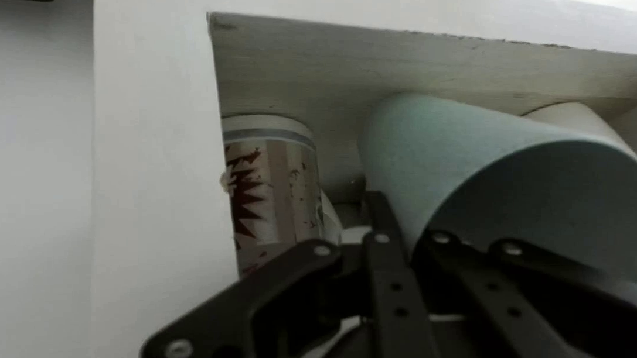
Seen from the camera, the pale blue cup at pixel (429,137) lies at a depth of 6.6 inches.
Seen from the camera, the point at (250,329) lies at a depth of 3.6 inches.
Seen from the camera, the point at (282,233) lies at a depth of 8.7 inches.
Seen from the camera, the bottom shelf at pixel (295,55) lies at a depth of 7.8 inches.
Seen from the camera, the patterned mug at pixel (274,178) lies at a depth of 9.0 inches.
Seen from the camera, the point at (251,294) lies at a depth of 4.0 inches.
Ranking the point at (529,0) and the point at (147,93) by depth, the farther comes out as the point at (529,0).
